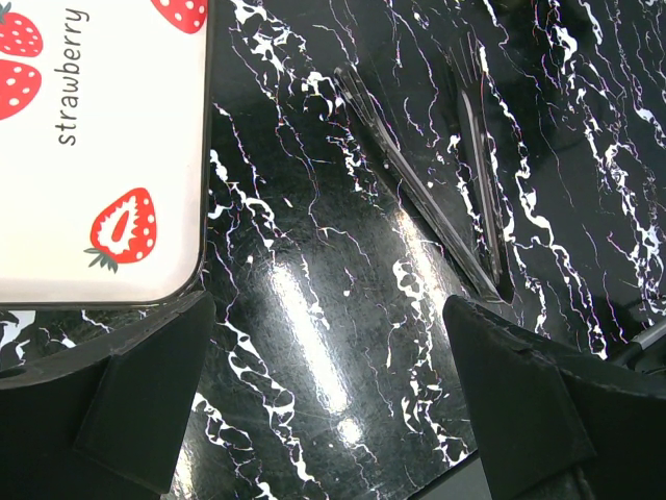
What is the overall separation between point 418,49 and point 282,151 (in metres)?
0.182

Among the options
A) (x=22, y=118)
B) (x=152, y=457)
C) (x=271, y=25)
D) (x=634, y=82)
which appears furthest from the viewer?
(x=634, y=82)

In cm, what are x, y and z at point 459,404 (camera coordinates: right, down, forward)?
(12.2, 14.7, 39.3)

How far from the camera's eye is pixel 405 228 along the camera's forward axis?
1.273ft

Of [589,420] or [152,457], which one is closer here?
[589,420]

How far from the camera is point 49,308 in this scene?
0.283m

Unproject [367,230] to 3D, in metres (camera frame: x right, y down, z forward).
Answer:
(0.031, -0.021, 0.376)

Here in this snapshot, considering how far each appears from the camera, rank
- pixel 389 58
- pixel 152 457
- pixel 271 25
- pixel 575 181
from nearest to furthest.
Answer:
1. pixel 152 457
2. pixel 271 25
3. pixel 389 58
4. pixel 575 181

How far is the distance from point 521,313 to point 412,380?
5.60 inches

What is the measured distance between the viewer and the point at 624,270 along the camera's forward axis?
0.471 m

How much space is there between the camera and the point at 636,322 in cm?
47.1

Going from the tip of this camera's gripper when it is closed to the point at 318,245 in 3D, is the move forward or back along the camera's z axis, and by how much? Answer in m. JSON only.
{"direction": "forward", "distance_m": 0.212}

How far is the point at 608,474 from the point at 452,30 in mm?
452

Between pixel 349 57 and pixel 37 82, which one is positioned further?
pixel 349 57

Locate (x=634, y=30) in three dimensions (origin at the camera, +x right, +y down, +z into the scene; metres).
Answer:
(0.375, -0.279, 0.503)

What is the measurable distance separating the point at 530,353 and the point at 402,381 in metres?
0.303

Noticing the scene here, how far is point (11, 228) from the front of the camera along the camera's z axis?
0.289 meters

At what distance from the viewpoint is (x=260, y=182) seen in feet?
1.146

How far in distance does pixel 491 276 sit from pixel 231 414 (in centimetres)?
28.1

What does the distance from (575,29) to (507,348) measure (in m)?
0.532

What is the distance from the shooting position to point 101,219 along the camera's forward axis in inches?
12.05

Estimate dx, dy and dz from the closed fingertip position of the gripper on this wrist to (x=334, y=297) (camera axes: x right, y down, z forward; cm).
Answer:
(0.2, 1.9, 21.3)

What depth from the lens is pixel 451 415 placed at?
390 millimetres

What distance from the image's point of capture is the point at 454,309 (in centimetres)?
14.1

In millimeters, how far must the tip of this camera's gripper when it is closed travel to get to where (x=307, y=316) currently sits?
209

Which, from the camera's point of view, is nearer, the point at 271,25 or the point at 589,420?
the point at 589,420

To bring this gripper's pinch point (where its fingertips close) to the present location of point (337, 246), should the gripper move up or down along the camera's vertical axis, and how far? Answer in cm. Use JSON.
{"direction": "up", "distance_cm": 2.6}
